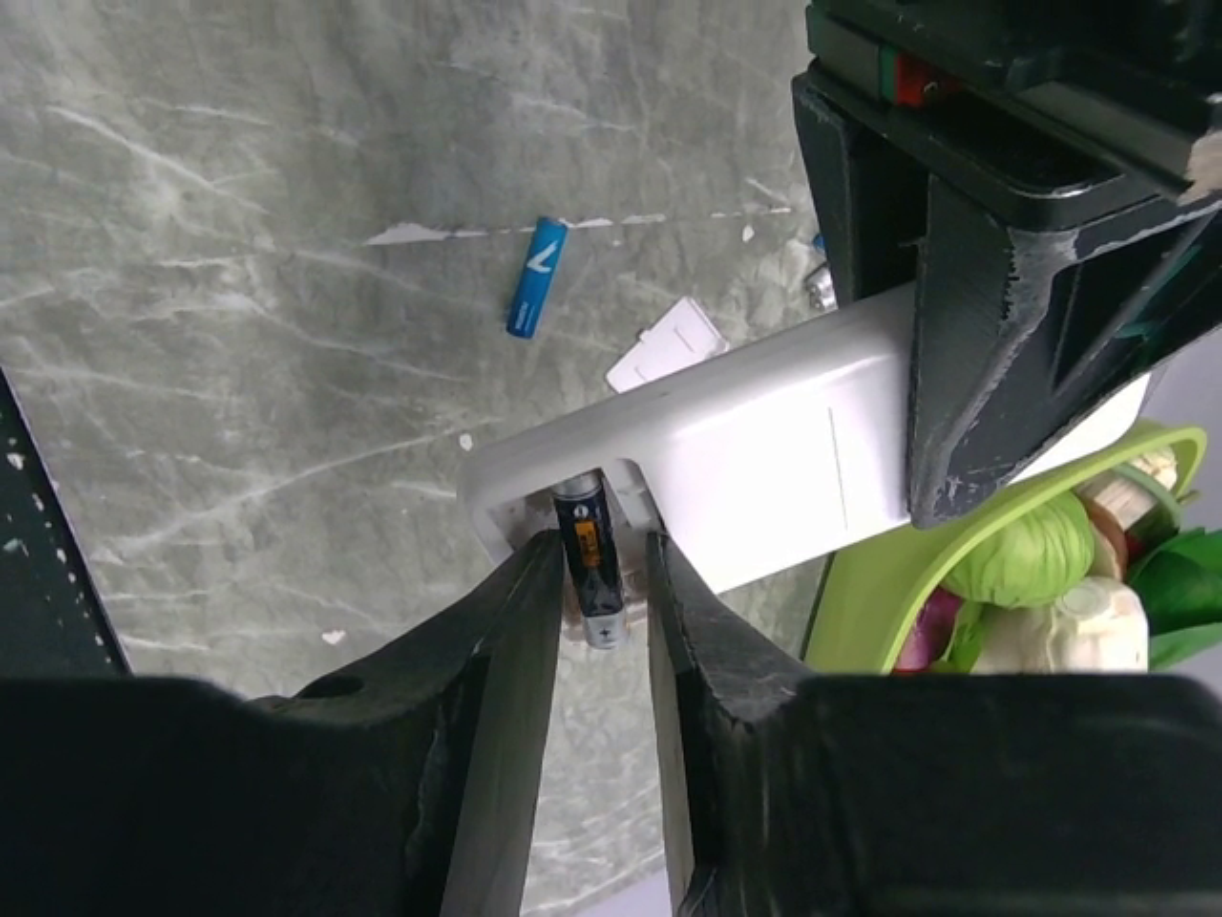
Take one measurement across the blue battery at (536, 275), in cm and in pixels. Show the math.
Physical size ≈ 4.2 cm
Opposite edges: (517, 334), (555, 220)
Size in the image = √((555 − 517)² + (334 − 220)²) = 120 px
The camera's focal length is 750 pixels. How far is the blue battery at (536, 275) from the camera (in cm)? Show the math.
Depth = focal length × physical size / size in the image = 750 × 4.2 / 120 = 26.2 cm
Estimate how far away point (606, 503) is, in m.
0.139
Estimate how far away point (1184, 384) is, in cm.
61.0
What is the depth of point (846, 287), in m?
0.139
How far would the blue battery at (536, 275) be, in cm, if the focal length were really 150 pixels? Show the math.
Depth = focal length × physical size / size in the image = 150 × 4.2 / 120 = 5.2 cm
